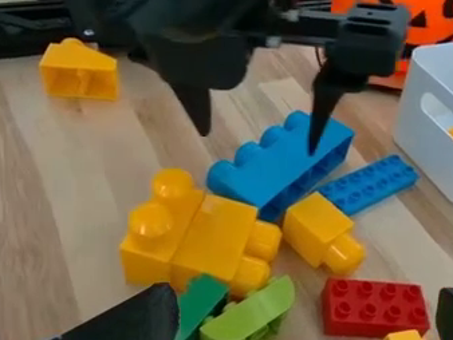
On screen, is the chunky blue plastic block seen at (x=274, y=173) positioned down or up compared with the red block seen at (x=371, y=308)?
up
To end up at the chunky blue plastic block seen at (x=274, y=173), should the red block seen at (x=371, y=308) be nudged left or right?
left
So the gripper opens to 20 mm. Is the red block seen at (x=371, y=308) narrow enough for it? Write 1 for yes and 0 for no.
0
